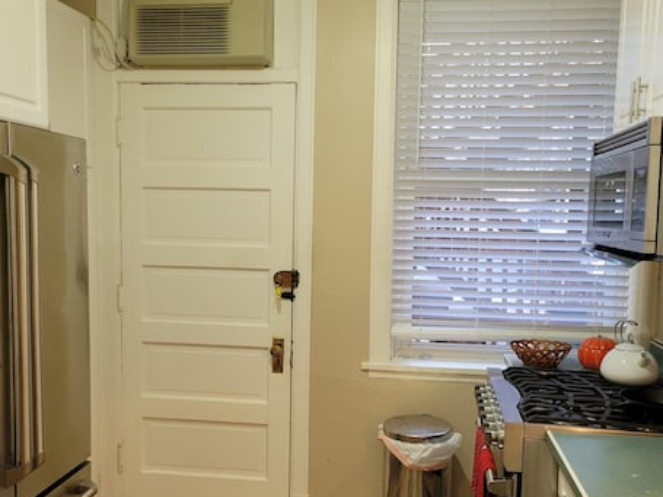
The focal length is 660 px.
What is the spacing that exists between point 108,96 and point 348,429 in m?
1.86

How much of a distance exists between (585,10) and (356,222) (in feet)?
4.24

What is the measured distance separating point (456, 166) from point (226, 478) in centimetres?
178

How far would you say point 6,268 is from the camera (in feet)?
5.43

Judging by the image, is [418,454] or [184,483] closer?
[418,454]

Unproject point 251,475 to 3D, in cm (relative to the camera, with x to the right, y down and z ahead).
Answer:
(-37, 106, 307)

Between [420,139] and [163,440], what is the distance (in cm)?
184

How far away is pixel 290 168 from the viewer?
2.96 m

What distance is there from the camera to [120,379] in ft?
10.3

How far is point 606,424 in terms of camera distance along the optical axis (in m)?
1.87

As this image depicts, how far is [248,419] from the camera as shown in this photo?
120 inches

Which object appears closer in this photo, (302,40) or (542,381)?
(542,381)

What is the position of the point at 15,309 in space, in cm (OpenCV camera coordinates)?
(-79, 15, 166)

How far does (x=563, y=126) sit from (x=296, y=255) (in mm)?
1274

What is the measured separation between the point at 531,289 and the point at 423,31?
3.96ft

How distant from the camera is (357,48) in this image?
114 inches

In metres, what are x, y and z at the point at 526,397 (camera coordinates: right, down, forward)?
(0.63, 0.48, 2.12)

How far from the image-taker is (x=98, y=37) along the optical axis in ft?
9.90

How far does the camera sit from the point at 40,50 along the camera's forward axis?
2064 millimetres

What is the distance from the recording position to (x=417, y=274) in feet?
9.70
